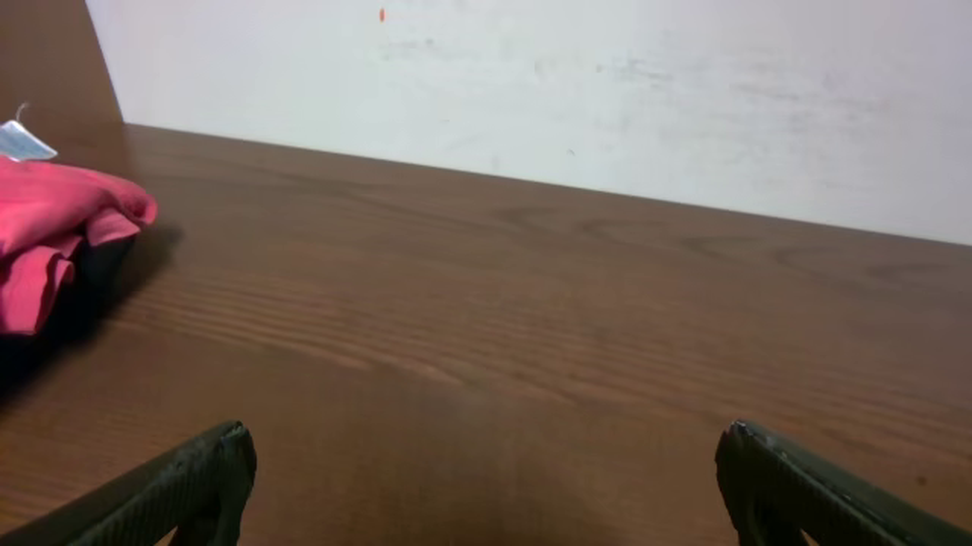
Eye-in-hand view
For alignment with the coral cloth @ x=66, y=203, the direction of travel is left.
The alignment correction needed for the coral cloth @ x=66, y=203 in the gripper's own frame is 27.0 centimetres to the left and 2.5 centimetres down.
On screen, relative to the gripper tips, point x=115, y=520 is lower.
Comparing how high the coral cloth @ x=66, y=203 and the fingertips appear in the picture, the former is higher.
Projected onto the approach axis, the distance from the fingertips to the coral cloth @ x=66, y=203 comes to 22.8 centimetres.
